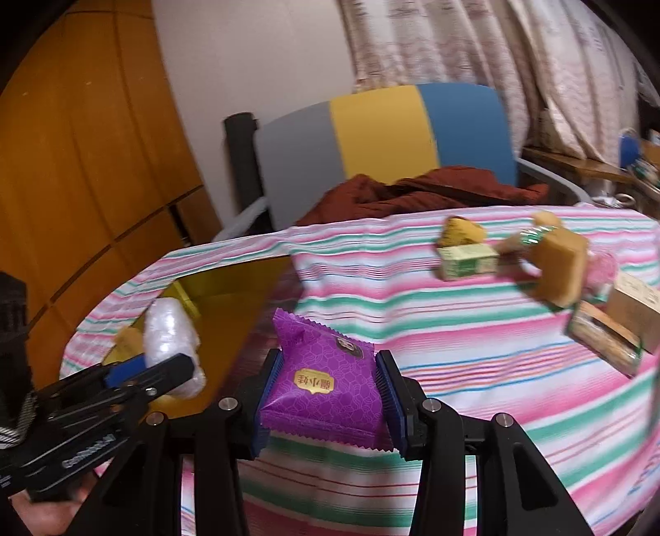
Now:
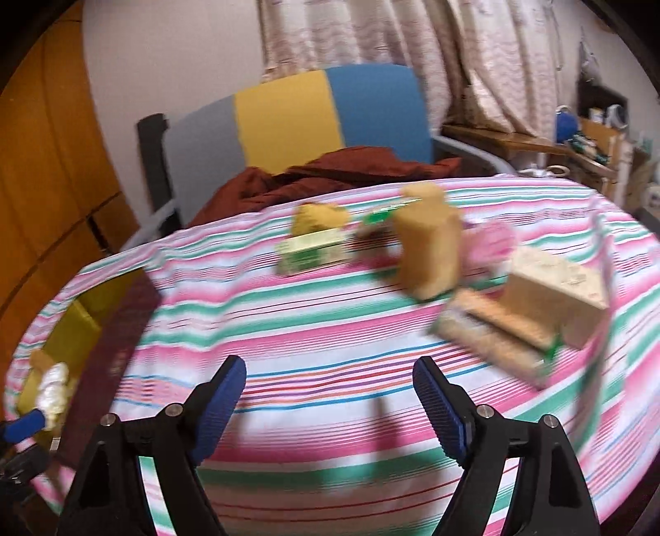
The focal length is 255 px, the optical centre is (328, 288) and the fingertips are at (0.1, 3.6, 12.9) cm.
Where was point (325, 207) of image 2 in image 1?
[470, 223]
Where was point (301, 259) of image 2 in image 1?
[462, 267]
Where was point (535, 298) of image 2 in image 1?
[628, 311]
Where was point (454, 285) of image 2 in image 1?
[577, 299]
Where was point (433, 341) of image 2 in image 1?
[569, 339]
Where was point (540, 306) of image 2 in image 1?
[631, 317]
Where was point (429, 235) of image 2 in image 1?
[571, 258]
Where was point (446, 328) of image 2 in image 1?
[578, 330]
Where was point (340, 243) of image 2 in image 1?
[493, 256]
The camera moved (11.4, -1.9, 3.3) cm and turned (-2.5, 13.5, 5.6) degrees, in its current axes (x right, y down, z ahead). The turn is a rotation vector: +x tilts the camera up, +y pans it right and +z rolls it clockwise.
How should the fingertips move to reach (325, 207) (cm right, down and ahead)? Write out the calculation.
In image 1: (470, 223)
Lens distortion: too large to triangulate
Estimated depth ≈ 30.0 cm
Right of the camera ≈ -0.4 cm
Down from the camera ≈ -9.9 cm
From the fingertips = (right, down, depth) − fingertips = (-0.4, -9.9, 30.0) − (0.1, 3.6, 12.9) = (-0.5, -13.5, 17.1) cm
If I closed now, would that point be between the fingertips? no
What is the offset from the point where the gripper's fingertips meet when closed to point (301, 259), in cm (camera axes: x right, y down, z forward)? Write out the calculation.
In image 1: (462, 267)
Lens distortion: too large to triangulate
Estimated depth ≈ 25.9 cm
Right of the camera = (x − centre x) × depth / focal length = (301 − 328) × 25.9 / 255 = -2.7 cm
Down from the camera = (y − centre y) × depth / focal length = (259 − 288) × 25.9 / 255 = -2.9 cm
From the fingertips = (right, down, depth) − fingertips = (-2.7, -2.9, 25.9) − (0.1, 3.6, 12.9) = (-2.8, -6.5, 13.0) cm
If I closed now, would that point be between the fingertips? no
